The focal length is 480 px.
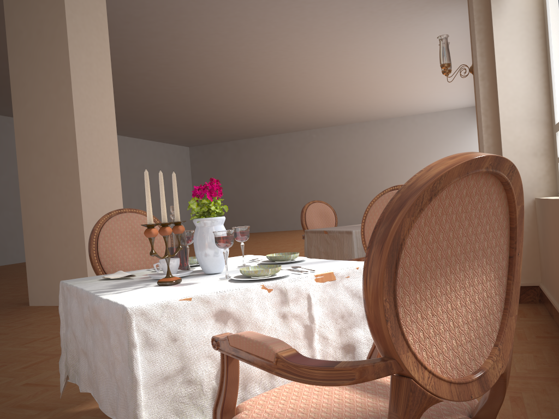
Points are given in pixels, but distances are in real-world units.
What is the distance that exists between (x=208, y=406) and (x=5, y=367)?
255 centimetres

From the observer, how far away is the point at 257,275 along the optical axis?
1.30m

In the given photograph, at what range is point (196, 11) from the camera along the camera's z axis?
7418mm

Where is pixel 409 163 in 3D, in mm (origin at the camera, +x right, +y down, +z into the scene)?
(4854, -1927, 18122)

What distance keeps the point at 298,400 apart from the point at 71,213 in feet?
15.7

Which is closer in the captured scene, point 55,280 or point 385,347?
point 385,347

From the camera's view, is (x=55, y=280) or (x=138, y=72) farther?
(x=138, y=72)

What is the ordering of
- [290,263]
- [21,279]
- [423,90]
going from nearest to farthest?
1. [290,263]
2. [21,279]
3. [423,90]

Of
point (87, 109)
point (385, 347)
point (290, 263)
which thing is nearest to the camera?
point (385, 347)

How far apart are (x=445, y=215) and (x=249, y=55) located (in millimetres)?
9496

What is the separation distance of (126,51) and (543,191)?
7676 mm

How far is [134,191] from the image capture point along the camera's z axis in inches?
705

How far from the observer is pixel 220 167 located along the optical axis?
21.1 metres

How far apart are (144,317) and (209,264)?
1.43 ft

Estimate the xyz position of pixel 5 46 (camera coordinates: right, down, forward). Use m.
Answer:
(-4.63, -2.86, 8.17)

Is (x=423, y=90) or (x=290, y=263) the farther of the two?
(x=423, y=90)

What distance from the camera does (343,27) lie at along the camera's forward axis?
8.54 m

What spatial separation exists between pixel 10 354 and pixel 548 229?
12.3 ft

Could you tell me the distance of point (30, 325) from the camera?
440 cm

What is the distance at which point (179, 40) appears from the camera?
8.57 meters

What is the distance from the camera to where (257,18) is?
25.9 feet

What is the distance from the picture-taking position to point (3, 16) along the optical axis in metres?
7.05

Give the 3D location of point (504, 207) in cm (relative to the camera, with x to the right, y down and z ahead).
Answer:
(41, -1, 87)
